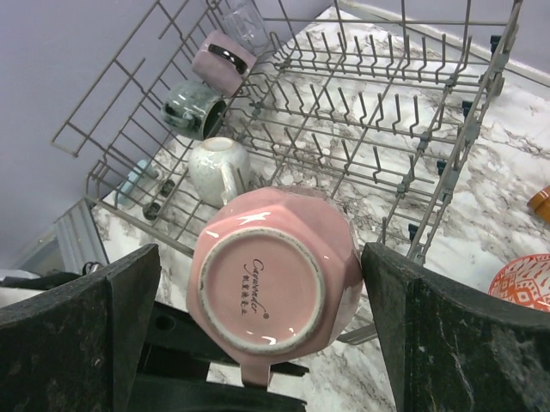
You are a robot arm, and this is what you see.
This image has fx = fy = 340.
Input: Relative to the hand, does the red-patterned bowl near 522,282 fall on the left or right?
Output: right
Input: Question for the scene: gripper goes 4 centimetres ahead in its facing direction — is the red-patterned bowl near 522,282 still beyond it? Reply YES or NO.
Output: YES.
